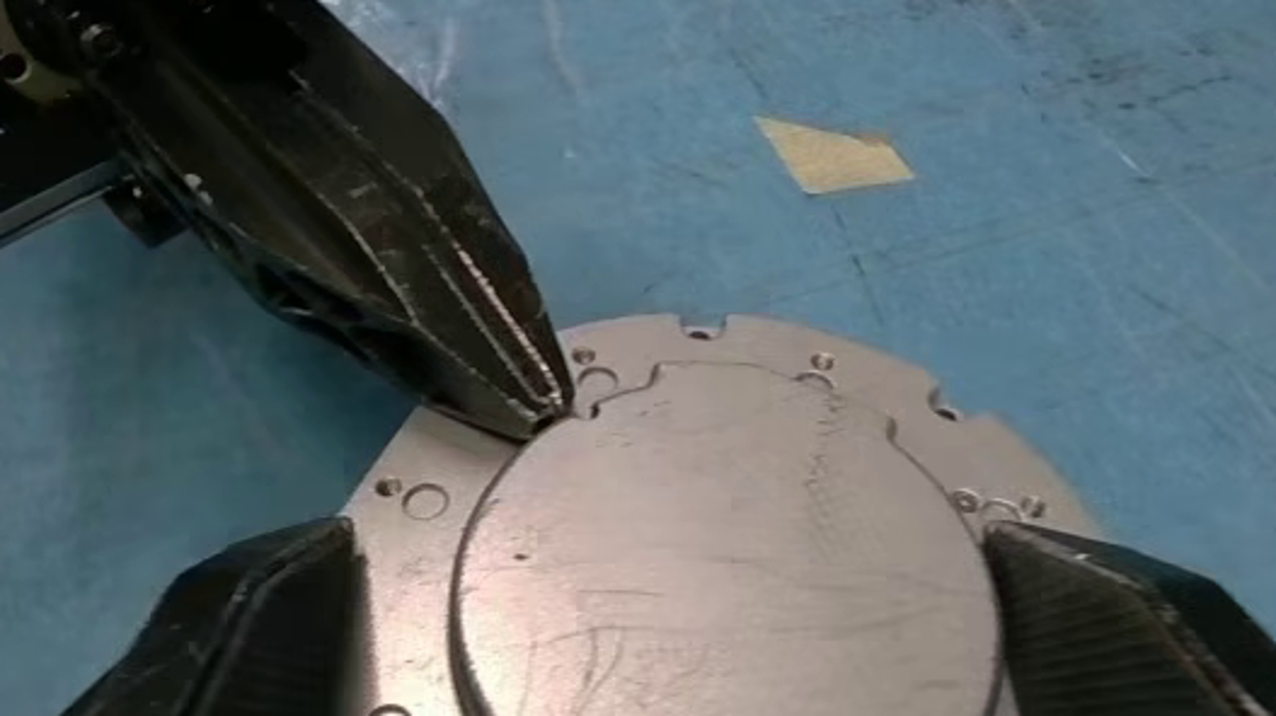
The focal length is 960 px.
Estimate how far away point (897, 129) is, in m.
0.211
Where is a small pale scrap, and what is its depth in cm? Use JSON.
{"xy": [831, 163], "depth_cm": 20.5}
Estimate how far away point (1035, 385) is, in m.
0.168
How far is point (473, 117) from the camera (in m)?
0.220
